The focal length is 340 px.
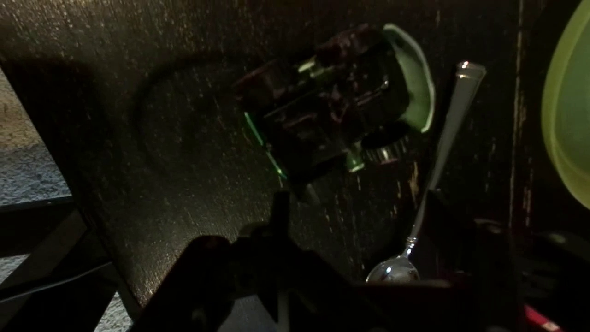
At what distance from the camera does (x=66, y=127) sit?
0.595 ft

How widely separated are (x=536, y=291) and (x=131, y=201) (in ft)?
0.662

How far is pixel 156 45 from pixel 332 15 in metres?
0.090

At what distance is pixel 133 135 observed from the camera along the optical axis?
0.186 m

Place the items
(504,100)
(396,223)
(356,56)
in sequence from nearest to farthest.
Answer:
1. (356,56)
2. (504,100)
3. (396,223)

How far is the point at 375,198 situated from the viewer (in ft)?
0.709

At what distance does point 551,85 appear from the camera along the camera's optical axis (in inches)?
7.13

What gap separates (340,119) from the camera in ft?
0.508

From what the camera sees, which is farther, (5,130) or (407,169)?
(5,130)

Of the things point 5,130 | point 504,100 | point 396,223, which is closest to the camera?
point 504,100

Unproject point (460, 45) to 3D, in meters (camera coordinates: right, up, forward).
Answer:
(0.088, 0.067, 0.183)

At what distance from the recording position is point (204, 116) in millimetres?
186

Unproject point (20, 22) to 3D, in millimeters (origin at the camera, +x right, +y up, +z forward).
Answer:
(-130, 69, 160)

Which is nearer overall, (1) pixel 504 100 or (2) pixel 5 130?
(1) pixel 504 100

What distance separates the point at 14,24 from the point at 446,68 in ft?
0.718

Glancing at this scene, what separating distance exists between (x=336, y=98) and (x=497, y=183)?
0.447 ft

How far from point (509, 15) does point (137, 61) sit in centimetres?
19.5

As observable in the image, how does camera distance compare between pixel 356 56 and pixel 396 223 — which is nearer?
pixel 356 56

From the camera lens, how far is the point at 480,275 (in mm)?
90

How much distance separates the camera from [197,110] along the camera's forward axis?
184 millimetres

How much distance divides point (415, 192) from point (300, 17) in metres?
0.127

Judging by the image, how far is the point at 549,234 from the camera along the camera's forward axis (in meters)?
0.116

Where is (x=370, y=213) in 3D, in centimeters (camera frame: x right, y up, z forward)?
(4.8, -2.9, 22.1)
